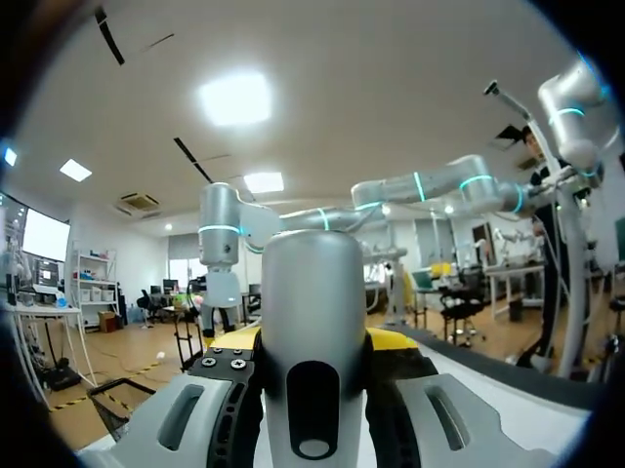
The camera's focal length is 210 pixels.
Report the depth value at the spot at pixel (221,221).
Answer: The spot at pixel (221,221) sits about 416 mm away.
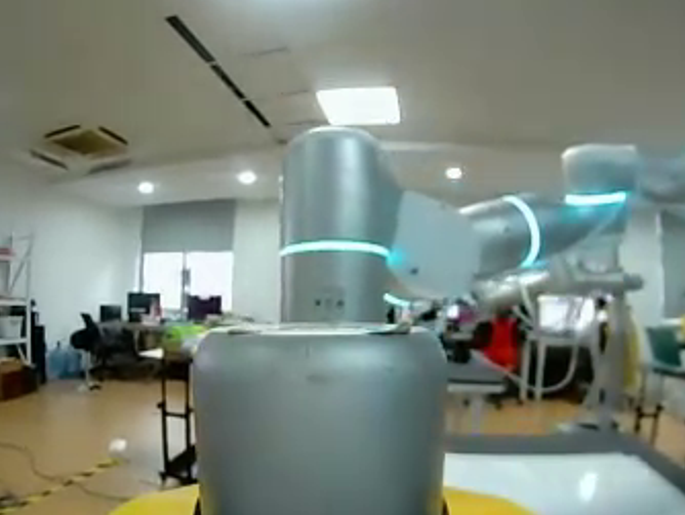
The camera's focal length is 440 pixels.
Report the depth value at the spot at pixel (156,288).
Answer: The spot at pixel (156,288) sits about 5432 mm away.
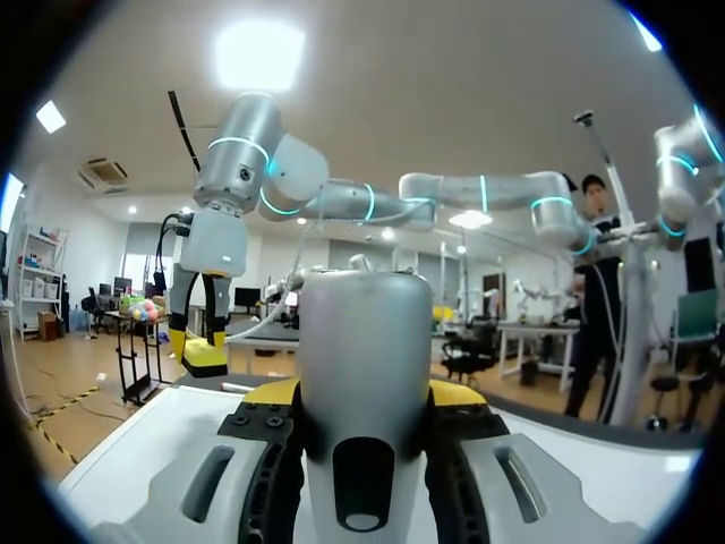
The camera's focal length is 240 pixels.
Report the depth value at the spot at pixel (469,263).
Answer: The spot at pixel (469,263) sits about 5154 mm away.
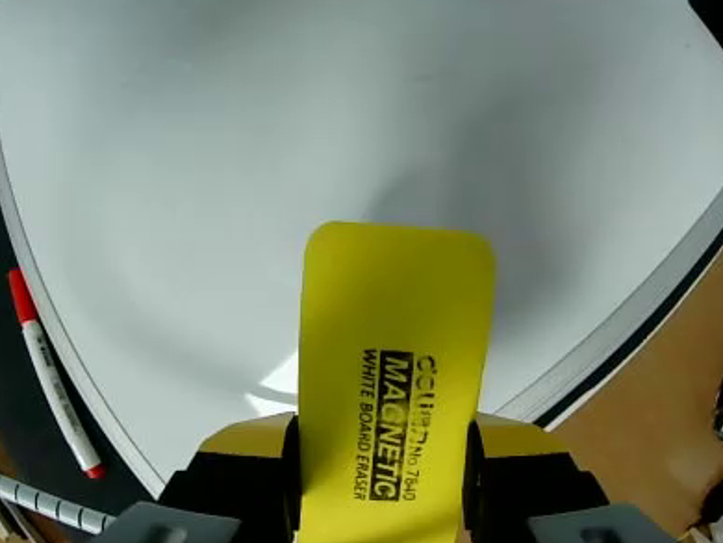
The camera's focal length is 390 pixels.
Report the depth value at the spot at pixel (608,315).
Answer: The spot at pixel (608,315) sits about 164 mm away.
